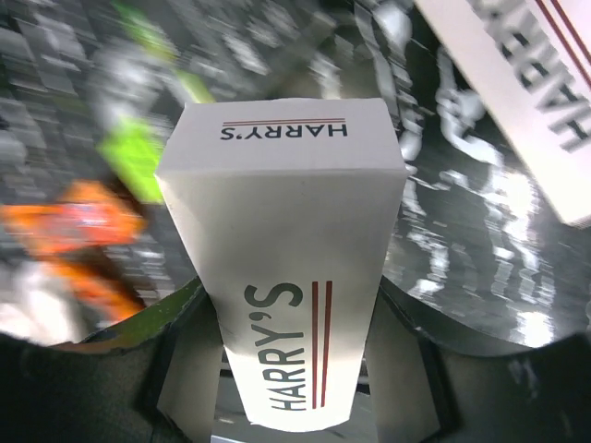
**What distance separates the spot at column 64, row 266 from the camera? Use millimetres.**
434 mm

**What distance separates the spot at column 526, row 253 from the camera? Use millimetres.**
227 mm

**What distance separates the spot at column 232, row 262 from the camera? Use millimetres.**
96 mm

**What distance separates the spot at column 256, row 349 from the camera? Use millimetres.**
125 mm

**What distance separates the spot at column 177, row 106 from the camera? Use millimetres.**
222 mm

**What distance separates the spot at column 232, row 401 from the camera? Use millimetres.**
456 mm

